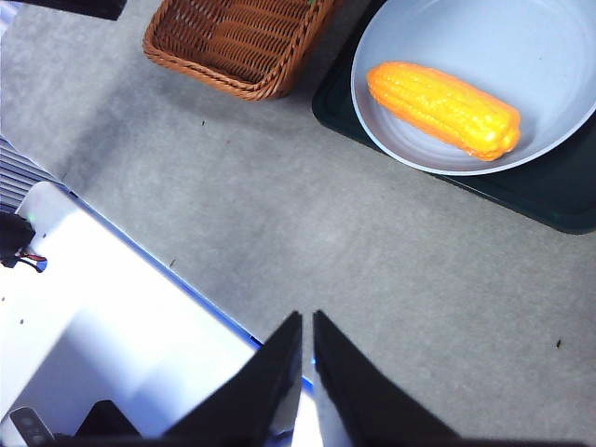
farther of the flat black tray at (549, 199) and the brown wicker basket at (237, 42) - The brown wicker basket
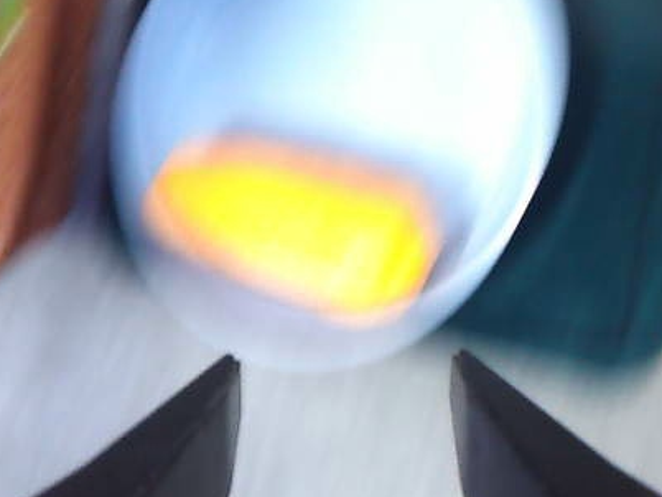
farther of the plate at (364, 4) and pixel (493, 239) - The plate at (364, 4)
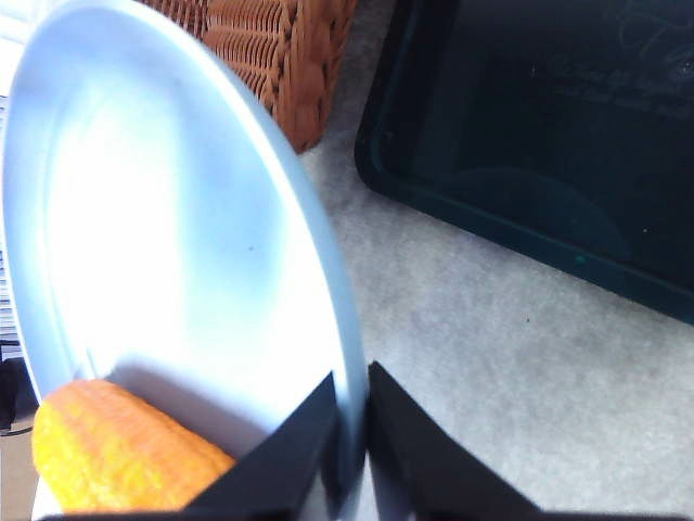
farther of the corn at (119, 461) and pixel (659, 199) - Pixel (659, 199)
